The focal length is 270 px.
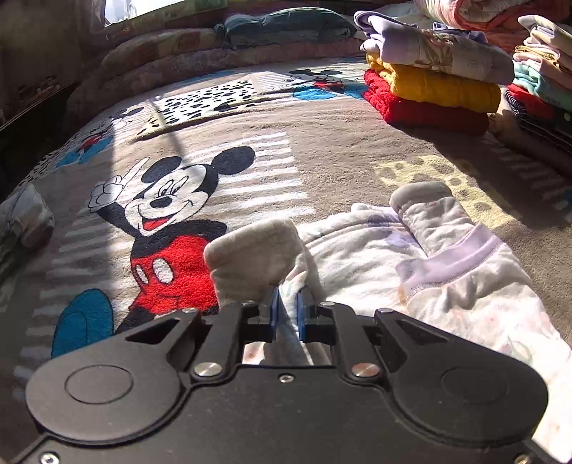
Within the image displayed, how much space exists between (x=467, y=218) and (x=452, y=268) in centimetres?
6.4

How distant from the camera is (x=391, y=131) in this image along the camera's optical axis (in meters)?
0.334

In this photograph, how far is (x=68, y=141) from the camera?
62.4cm

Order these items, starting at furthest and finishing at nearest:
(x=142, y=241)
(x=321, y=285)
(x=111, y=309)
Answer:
(x=142, y=241)
(x=111, y=309)
(x=321, y=285)

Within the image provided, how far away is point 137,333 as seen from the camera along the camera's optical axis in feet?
0.239

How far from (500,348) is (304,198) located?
0.645 feet

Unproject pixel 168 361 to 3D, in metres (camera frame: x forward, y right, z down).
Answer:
(0.061, -0.033, 0.036)

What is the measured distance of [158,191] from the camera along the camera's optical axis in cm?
27.8

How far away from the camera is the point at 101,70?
0.838 metres

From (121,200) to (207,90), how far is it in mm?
514

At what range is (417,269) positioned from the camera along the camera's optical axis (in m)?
0.137

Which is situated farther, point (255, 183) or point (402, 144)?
point (402, 144)

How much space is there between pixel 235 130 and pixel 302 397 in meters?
0.379

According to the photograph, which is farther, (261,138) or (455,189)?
(261,138)

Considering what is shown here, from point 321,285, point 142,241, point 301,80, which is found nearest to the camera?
point 321,285

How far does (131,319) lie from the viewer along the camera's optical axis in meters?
0.160

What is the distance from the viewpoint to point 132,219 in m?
0.246

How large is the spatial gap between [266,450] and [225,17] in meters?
1.566

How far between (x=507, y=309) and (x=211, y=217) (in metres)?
0.238

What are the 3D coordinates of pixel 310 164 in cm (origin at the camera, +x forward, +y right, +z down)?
(28.2, 2.5, -7.1)

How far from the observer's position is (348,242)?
0.566ft

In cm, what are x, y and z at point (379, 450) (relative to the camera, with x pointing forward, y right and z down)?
(3.6, 1.8, 4.3)

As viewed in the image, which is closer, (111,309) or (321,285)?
(321,285)
